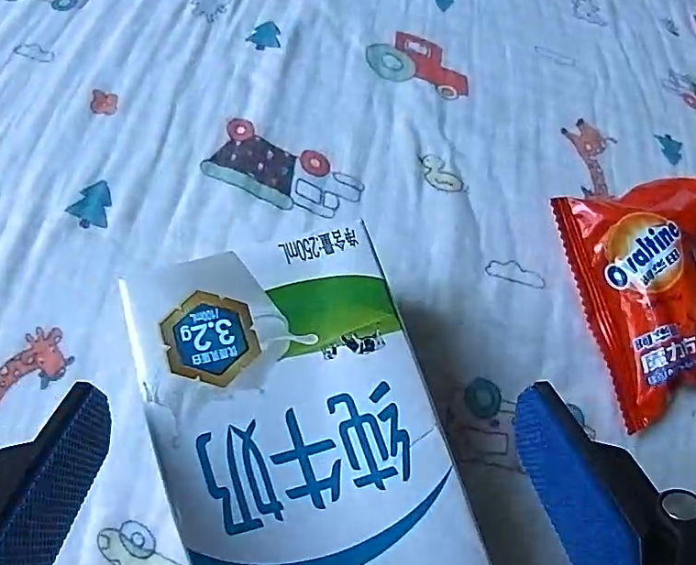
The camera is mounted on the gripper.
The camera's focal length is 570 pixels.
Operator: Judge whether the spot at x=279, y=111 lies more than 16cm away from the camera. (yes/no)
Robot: yes
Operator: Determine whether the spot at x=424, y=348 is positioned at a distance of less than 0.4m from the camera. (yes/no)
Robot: yes
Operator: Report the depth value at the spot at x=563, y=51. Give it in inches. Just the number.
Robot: 10
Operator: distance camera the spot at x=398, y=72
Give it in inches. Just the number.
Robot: 9
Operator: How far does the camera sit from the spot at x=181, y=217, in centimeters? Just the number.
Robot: 18
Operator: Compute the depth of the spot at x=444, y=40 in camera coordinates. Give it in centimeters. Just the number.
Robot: 24
